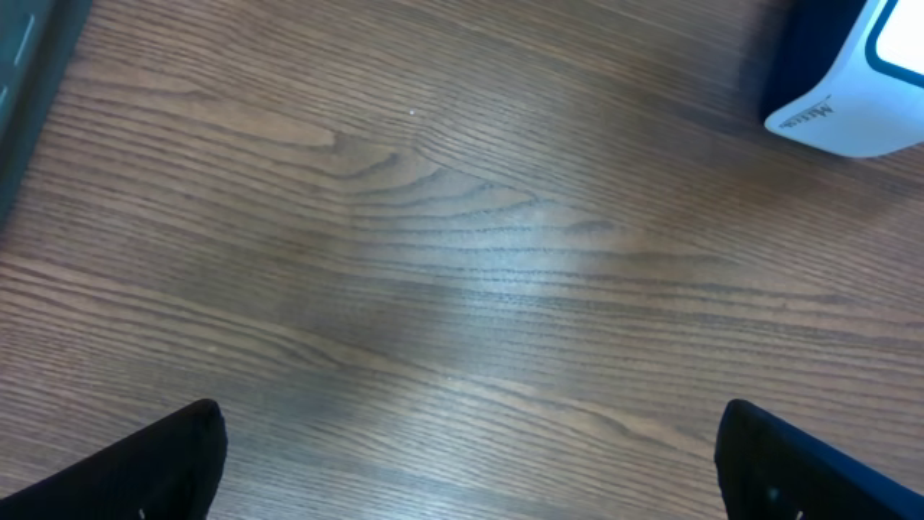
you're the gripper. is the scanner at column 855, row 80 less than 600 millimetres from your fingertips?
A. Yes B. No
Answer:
A
